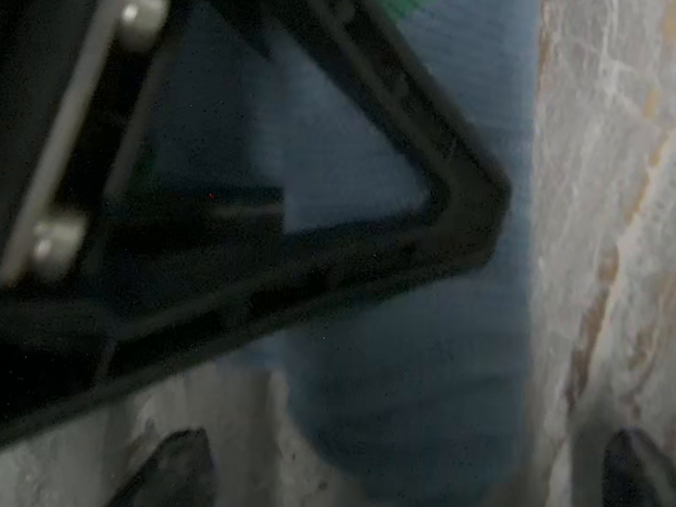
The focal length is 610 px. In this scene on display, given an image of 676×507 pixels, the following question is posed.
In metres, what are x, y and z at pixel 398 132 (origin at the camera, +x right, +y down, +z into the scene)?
(0.009, -0.017, 0.087)

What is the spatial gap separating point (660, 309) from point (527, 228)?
28 mm

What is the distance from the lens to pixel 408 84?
0.085 meters

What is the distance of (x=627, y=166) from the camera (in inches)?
4.14

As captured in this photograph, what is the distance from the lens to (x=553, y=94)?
10.9cm

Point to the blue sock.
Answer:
(421, 365)

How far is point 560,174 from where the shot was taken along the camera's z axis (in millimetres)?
111

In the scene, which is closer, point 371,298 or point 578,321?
point 371,298

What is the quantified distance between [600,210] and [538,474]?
0.051 meters

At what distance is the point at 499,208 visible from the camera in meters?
0.099

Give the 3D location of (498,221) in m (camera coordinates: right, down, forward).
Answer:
(0.027, -0.005, 0.100)

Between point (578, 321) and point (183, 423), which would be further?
point (183, 423)

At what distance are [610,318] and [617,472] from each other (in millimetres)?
26

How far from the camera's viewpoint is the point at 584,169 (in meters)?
0.109

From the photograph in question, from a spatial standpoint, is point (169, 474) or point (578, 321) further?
point (578, 321)

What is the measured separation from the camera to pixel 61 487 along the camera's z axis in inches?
7.95

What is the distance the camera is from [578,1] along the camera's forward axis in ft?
0.337

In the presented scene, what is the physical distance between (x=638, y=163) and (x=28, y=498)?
0.195 metres
